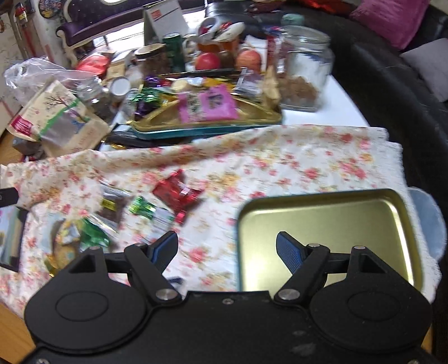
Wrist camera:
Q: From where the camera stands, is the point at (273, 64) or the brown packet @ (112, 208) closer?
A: brown packet @ (112, 208)
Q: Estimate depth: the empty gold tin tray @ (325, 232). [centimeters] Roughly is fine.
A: 29
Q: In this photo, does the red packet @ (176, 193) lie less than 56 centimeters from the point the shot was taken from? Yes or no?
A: yes
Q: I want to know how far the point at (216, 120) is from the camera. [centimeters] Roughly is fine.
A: 37
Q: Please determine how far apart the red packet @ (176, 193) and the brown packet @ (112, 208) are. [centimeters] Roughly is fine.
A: 11
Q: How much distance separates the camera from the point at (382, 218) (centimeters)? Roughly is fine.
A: 29
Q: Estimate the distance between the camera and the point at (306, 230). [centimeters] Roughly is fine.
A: 29
